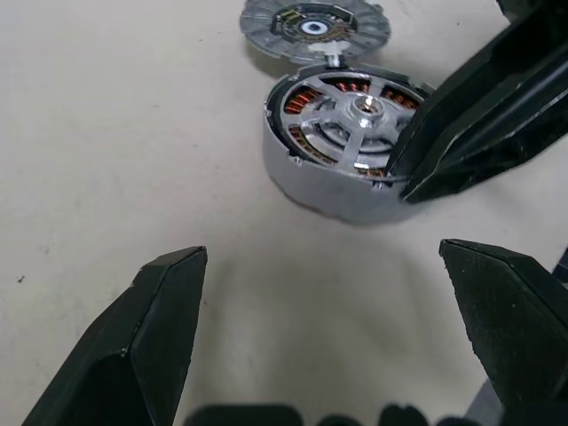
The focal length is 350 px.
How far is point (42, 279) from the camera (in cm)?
13.7
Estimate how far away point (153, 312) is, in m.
0.067
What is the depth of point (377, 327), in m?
0.137
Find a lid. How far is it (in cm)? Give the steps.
Position in the image: (304, 31)
Edges: (242, 32), (390, 32)
Apparent size = 390 - 242 = 148 px
True size ≈ 9.5 cm
Depth = focal length × true size / apparent size = 350 × 9.5 / 148 = 22.5 cm
